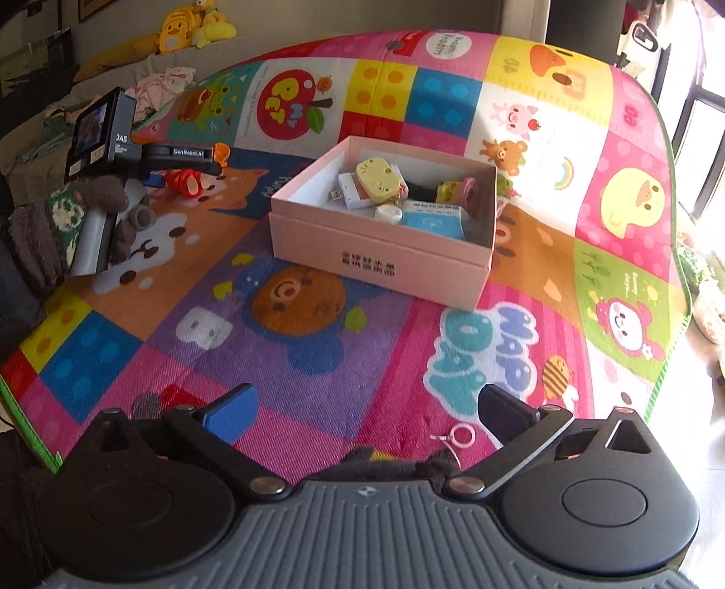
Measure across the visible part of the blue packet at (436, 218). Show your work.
True size ≈ 5.9 cm
Edges: (402, 212), (462, 223)
Size in pixels = √((462 − 402)² + (223 − 212)²) = 61 px
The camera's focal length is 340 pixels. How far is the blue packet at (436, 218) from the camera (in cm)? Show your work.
Distance from the camera = focal length × true size / size in pixels = 340 × 5.9 / 61 = 32.9 cm
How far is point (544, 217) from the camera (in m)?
0.45
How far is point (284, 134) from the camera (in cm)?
51.4
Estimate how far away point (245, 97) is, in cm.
50.4
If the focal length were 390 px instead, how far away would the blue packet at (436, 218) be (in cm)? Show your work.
Distance from the camera = focal length × true size / size in pixels = 390 × 5.9 / 61 = 37.7 cm
